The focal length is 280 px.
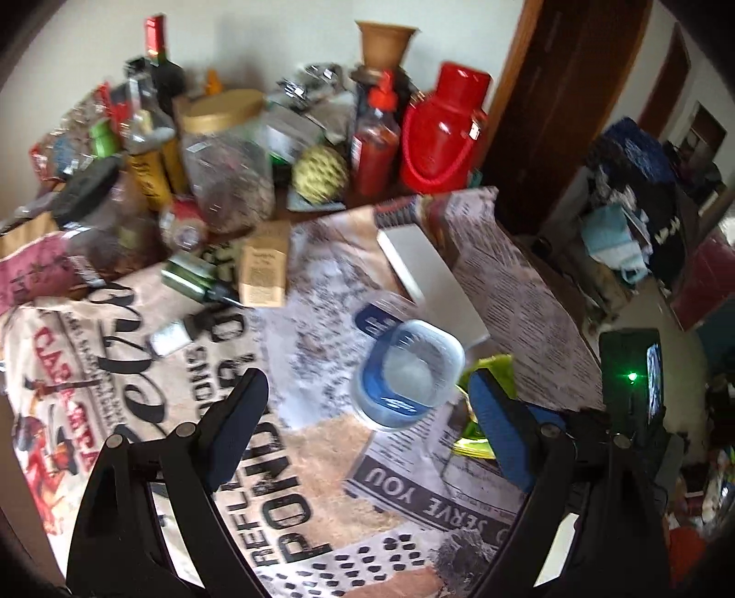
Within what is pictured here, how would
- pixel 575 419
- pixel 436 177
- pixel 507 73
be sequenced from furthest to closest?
pixel 507 73 > pixel 436 177 > pixel 575 419

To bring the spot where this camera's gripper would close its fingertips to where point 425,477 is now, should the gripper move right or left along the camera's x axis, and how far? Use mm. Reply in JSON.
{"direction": "right", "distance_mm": 47}

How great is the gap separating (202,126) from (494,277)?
35.0cm

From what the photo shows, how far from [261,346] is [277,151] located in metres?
0.262

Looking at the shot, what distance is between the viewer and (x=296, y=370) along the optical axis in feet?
0.748

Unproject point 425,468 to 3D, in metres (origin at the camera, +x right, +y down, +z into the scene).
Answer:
(0.047, 0.138, 0.195)

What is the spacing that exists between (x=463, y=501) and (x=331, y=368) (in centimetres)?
16.4

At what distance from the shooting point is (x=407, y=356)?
0.180 meters

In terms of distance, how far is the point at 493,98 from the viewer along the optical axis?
0.597 metres

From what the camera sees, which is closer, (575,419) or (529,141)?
(575,419)

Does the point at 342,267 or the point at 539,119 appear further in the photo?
the point at 539,119

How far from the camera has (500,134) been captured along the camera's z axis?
1.304 metres

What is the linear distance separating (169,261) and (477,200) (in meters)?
0.375

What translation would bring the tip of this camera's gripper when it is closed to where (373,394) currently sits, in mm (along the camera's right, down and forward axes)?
(4, 33, 57)

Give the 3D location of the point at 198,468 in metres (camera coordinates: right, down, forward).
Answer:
(-0.048, 0.049, 0.059)

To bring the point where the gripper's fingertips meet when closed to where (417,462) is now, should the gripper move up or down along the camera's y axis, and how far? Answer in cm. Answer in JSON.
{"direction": "down", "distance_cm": 9.8}

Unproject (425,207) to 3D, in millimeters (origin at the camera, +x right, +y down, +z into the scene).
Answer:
(74, -114, 344)

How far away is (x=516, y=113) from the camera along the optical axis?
115.3cm

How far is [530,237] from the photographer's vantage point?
1432 millimetres

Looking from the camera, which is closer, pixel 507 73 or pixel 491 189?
pixel 491 189

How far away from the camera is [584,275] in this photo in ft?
3.996

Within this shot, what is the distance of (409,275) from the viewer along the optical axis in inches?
10.92

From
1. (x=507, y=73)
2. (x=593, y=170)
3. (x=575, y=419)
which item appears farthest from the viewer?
(x=593, y=170)

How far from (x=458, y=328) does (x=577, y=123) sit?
1.457 meters

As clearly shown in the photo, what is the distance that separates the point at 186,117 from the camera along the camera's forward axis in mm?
183

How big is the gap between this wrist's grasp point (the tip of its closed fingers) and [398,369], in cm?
5.0

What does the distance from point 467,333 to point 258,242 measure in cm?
20.9
